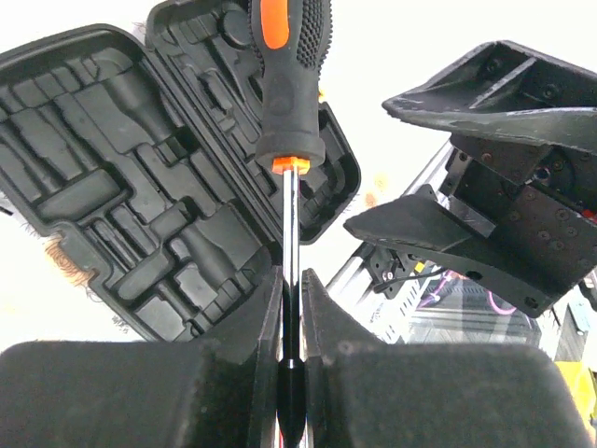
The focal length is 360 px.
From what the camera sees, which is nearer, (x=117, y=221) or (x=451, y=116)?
(x=451, y=116)

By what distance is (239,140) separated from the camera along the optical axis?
1.128ft

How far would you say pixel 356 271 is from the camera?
0.453 meters

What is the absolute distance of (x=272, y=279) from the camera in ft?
0.414

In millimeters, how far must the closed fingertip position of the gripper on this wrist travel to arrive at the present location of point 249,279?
200

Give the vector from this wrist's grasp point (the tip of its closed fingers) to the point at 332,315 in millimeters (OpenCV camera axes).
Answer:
(12, 4, -55)

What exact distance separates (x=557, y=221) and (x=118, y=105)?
0.307 m

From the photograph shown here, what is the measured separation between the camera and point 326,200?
1.387ft

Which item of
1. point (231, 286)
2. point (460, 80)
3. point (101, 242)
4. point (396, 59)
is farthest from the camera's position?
point (396, 59)

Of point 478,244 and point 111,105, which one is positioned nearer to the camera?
point 478,244

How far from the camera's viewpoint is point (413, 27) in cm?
61.6

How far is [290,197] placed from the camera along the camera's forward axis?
5.03 inches

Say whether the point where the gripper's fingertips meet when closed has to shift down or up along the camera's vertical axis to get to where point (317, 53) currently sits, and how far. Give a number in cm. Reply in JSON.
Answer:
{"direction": "up", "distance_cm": 8.0}

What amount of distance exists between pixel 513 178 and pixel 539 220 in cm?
2.7

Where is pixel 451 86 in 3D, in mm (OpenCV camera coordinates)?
(71, -68, 170)

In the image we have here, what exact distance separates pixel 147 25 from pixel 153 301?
0.220 meters

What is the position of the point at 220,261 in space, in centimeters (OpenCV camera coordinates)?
(-7.1, 2.9, 32.3)

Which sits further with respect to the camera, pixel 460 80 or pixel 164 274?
pixel 164 274

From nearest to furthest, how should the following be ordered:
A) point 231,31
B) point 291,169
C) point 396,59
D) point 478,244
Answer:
point 291,169, point 478,244, point 231,31, point 396,59

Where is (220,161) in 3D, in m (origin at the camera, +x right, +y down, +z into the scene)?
(-0.071, -0.060, 0.319)

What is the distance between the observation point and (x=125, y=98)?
28.7 cm

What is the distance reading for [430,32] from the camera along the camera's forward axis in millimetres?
620

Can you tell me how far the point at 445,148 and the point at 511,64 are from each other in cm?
48.7

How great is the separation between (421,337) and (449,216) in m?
0.332

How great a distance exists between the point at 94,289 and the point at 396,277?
1.187 feet

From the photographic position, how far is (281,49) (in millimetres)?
124

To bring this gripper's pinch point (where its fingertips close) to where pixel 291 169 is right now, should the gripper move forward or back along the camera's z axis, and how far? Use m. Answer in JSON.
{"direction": "back", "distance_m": 0.022}
